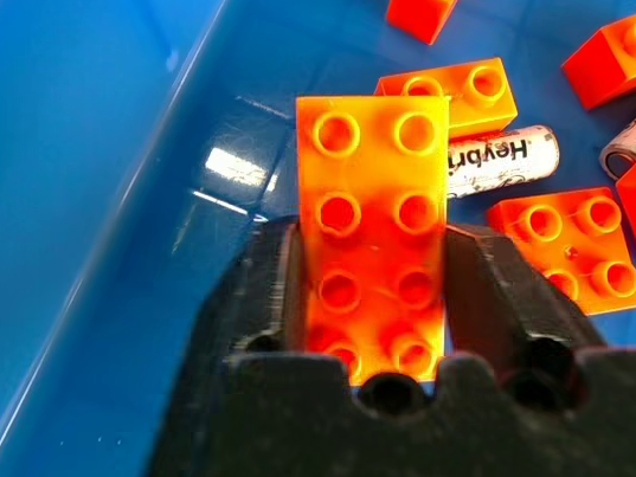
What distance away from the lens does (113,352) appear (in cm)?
11.1

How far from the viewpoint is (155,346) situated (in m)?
0.112

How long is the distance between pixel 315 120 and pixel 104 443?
87mm

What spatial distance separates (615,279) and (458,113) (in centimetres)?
5.7

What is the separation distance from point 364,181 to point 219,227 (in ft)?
0.128

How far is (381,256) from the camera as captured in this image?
0.331ft

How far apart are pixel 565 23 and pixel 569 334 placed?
0.115 m

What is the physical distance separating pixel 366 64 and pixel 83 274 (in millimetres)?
90

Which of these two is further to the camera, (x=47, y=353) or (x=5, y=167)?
(x=47, y=353)

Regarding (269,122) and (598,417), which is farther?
(269,122)

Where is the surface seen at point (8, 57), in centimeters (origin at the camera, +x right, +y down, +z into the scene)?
(-4.1, -2.4, 6.2)

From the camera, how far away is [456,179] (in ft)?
0.347

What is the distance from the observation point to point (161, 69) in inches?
4.36

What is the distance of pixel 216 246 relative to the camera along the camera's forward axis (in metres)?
0.115

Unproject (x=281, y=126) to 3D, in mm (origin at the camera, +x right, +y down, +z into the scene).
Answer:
(-9, -29, 121)

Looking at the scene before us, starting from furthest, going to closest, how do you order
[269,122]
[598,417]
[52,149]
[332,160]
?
[269,122] > [332,160] > [52,149] > [598,417]

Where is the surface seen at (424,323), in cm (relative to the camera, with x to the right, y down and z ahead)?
(2.4, 1.9, 10.4)

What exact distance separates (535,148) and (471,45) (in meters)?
0.042

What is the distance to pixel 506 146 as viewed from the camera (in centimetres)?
10.9

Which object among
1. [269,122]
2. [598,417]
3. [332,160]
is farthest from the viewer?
[269,122]

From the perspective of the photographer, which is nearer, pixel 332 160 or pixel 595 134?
pixel 332 160

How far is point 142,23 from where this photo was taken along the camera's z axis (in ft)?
0.306

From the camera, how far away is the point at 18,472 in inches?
4.21
